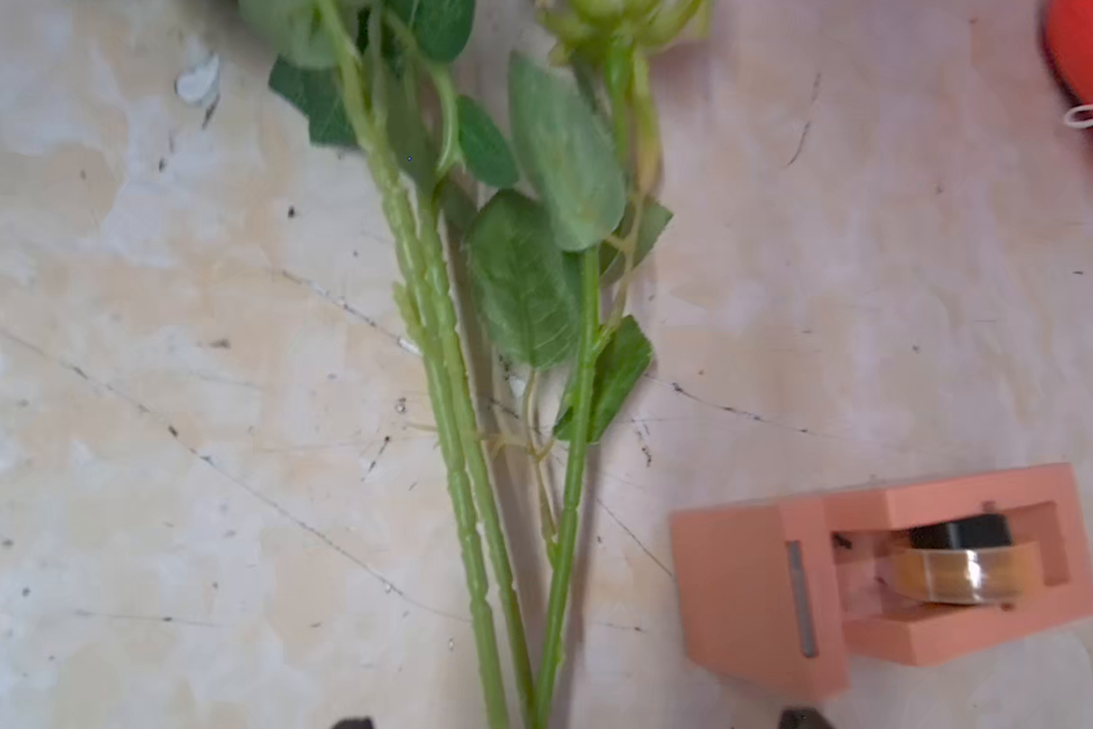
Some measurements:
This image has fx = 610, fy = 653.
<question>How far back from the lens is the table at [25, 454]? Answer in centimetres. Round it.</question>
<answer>15 cm</answer>
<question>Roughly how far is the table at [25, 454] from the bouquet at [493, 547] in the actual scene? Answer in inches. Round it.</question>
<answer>5 in</answer>
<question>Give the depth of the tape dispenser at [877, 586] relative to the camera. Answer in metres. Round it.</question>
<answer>0.18 m</answer>
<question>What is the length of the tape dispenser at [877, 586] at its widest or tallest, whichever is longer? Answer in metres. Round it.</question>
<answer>0.13 m</answer>
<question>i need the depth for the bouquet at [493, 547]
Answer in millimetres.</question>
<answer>178 mm</answer>
